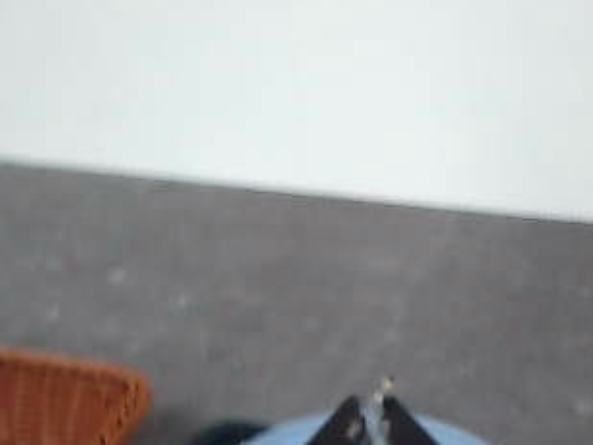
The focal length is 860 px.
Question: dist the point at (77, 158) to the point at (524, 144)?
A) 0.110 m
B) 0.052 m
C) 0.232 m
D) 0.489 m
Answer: D

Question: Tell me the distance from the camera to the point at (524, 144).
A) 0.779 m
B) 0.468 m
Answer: A

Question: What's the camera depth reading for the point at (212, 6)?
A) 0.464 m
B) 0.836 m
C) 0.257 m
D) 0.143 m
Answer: B

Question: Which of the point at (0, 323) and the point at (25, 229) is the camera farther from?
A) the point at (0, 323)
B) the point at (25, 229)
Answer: B

